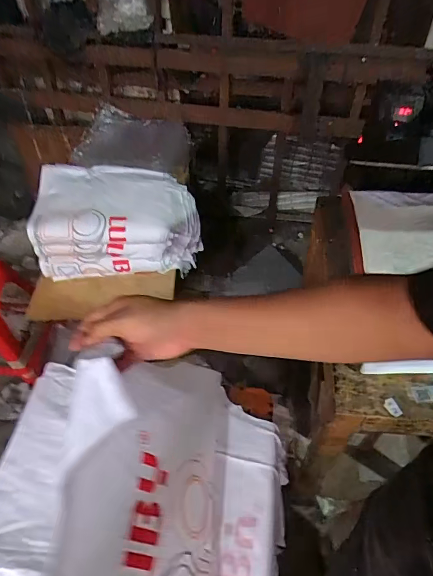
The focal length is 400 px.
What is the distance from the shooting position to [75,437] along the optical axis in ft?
1.344

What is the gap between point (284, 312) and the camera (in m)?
0.455

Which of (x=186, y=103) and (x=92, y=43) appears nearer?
(x=92, y=43)

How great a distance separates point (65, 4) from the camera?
1.399m

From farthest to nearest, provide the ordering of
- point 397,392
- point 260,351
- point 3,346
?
point 3,346 > point 397,392 > point 260,351

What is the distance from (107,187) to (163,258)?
25.6cm

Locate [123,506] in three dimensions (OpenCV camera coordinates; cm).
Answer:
(-10.5, 24.5, 44.5)

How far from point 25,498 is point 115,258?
62.5cm

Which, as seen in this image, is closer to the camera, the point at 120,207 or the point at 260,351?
the point at 260,351

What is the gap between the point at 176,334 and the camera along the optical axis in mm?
459

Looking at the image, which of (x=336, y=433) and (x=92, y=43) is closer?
(x=336, y=433)

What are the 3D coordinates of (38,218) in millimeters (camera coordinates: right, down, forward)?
(-463, -179, 1029)

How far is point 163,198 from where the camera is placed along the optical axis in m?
1.096

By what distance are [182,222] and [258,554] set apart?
780 mm

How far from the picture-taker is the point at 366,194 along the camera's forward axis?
0.882 metres

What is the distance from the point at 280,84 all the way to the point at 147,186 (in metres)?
0.739

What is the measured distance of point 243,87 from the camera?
5.269 feet

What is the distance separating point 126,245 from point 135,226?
0.061m

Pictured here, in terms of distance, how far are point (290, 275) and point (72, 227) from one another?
110.2 cm

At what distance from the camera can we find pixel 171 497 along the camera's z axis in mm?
500

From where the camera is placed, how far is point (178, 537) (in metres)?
0.487

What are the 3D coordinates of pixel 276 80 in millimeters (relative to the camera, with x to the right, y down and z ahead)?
(217, -754, 1440)

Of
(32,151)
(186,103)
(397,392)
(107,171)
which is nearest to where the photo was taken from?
(397,392)
